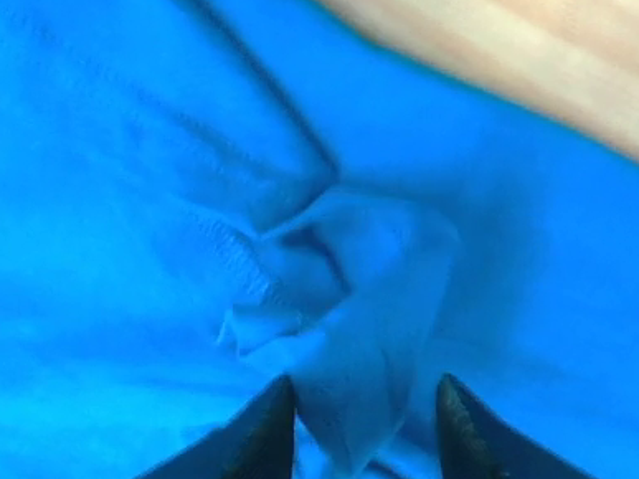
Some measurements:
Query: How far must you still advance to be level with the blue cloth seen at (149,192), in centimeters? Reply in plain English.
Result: I'd say 5.0 centimeters.
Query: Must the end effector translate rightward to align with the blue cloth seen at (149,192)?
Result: no
